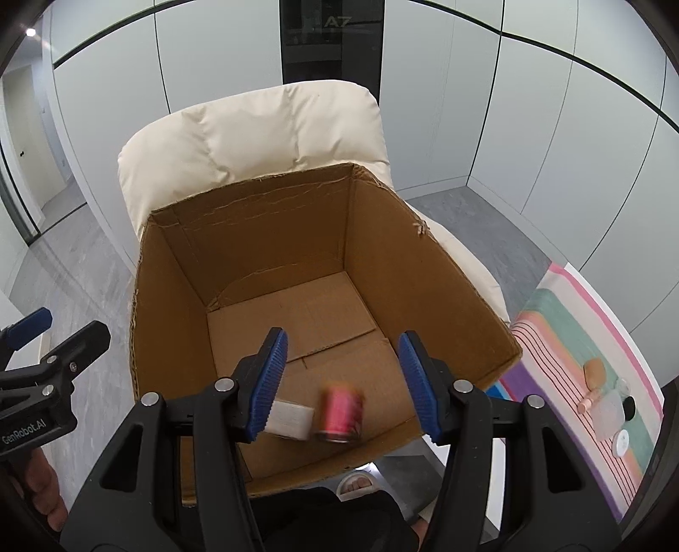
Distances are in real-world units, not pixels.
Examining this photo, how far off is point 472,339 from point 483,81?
4.671 feet

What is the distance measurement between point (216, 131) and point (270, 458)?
20.50 inches

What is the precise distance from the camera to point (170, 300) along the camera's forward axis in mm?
254

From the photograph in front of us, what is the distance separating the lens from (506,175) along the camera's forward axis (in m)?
1.193

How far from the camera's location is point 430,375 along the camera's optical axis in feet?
0.263

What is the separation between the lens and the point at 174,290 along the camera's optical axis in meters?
0.275

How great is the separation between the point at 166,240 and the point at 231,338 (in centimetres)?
18.4

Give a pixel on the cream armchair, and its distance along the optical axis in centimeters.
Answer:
(255, 140), 41.6 centimeters

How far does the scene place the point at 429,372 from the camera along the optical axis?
0.081 metres

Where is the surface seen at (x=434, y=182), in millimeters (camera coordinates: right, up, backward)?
(537, 482, -1368)

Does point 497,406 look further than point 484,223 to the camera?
No

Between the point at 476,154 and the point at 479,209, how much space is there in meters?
0.357

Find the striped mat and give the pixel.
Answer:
(569,353)

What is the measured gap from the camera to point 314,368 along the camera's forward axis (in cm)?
35.9

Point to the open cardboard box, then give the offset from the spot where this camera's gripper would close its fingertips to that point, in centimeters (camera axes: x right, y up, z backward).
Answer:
(272, 238), offset (-10.0, 7.8, -24.1)

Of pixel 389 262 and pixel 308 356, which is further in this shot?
pixel 308 356

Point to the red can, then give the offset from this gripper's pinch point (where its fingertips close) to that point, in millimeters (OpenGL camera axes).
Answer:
[340,414], offset (-1, -142, -152)

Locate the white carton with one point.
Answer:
(293, 418)

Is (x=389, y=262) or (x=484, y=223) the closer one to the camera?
(x=389, y=262)

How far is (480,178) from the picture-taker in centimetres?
138.3

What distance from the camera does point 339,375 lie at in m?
0.353

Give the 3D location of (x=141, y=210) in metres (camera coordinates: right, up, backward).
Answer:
(-0.327, 0.092, -0.331)
